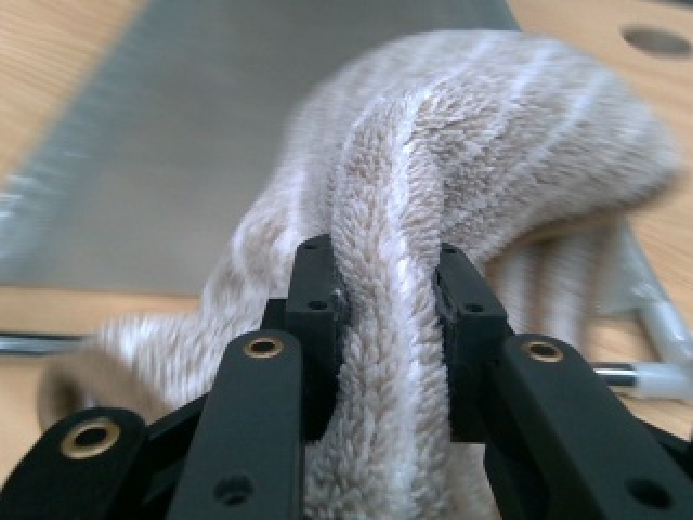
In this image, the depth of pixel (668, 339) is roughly 17 centimetres.
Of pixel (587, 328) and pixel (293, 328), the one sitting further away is pixel (587, 328).
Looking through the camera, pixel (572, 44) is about 34 centimetres away.
